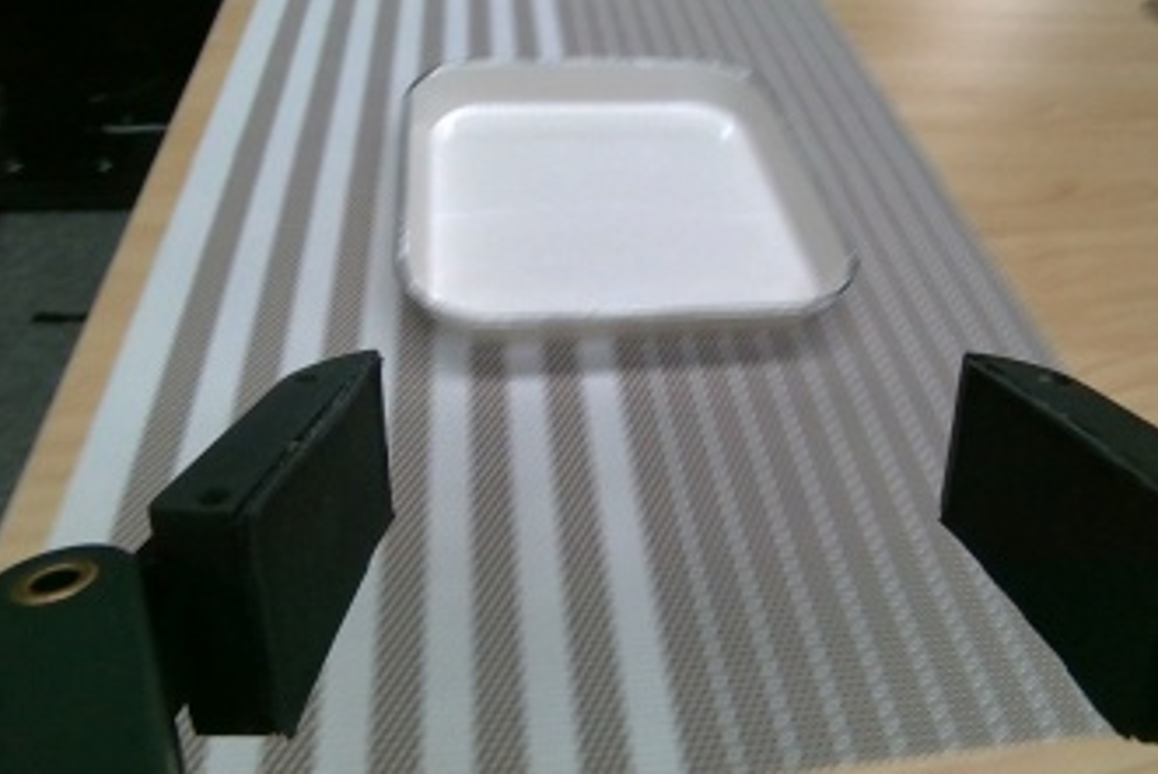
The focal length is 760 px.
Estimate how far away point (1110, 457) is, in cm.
6.7
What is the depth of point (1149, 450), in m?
0.067
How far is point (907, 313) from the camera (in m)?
0.265
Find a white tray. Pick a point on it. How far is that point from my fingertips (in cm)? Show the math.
Where the fingertips would meet: pixel (666, 404), depth: about 11.4 cm
White tray: pixel (613, 197), depth: about 29.3 cm
Forward = object depth - fingertip depth = 29.3 - 11.4 = 17.9 cm
Right of the fingertips: about -0.5 cm
Down from the fingertips: about -6.8 cm
Straight-line distance = sqrt(forward^2 + right^2 + down^2) = sqrt(17.9^2 + (-0.5)^2 + (-6.8)^2) = 19.2 cm
